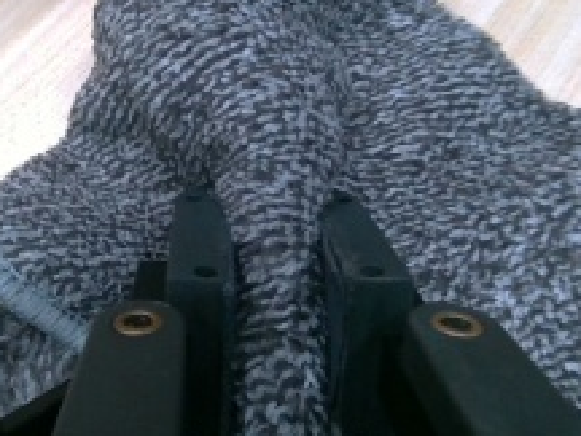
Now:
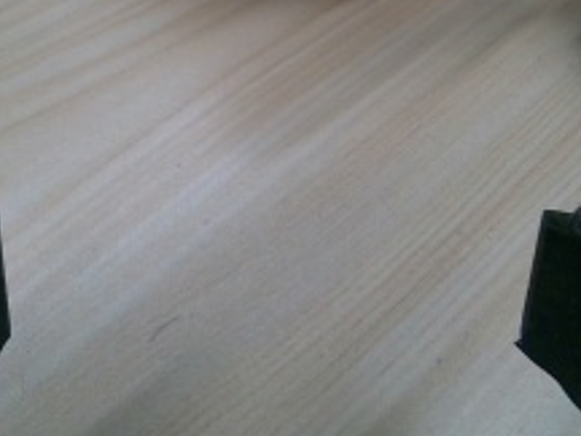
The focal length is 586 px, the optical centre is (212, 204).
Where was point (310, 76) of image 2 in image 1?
out of view
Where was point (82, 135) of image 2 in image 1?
out of view
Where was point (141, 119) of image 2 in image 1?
out of view
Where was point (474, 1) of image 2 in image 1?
out of view
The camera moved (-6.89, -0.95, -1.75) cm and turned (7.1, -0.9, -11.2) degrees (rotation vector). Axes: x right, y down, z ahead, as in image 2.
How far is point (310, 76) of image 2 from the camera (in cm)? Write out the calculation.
Same point in image 1: out of view, so can't triangulate
Estimated depth ~ 17.8 cm
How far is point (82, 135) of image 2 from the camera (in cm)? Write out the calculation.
Same point in image 1: out of view, so can't triangulate
Estimated depth ~ 16.2 cm
